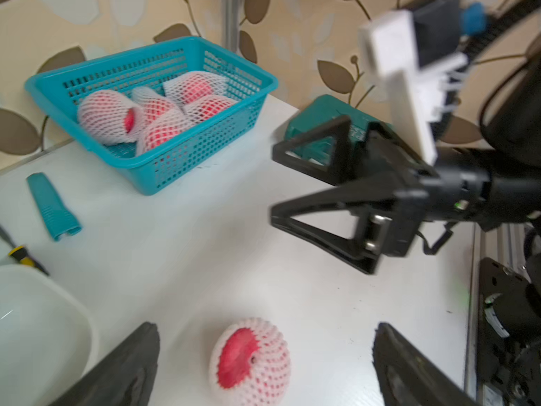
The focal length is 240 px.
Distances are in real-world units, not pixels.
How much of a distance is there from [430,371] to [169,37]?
65.3cm

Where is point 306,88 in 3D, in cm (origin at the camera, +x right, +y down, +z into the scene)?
(9.7, -29.7, 65.0)

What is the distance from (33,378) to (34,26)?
442 millimetres

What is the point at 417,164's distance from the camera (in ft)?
0.494

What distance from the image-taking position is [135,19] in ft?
1.451

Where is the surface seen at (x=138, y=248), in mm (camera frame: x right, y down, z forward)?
(-186, 60, 328)

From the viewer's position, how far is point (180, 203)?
0.385 meters

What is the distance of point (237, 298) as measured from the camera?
311 mm

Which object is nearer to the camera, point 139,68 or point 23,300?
point 23,300

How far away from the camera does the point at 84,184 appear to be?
37.7 centimetres

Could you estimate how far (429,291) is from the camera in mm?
365

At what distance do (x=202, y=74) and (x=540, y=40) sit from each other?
594mm

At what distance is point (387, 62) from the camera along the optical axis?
0.451 feet

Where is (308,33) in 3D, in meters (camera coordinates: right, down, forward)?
(0.091, -0.386, 0.571)

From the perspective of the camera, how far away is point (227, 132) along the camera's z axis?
0.440 metres

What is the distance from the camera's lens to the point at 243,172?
0.449 m

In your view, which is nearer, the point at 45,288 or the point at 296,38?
the point at 45,288

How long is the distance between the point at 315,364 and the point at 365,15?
606 mm

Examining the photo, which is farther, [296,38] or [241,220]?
[296,38]

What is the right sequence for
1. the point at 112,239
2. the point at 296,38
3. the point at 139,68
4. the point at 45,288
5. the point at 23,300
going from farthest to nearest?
1. the point at 296,38
2. the point at 139,68
3. the point at 112,239
4. the point at 23,300
5. the point at 45,288

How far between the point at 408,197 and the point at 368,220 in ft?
0.090

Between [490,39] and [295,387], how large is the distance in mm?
325

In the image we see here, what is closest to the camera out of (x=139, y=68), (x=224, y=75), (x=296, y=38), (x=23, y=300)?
(x=23, y=300)
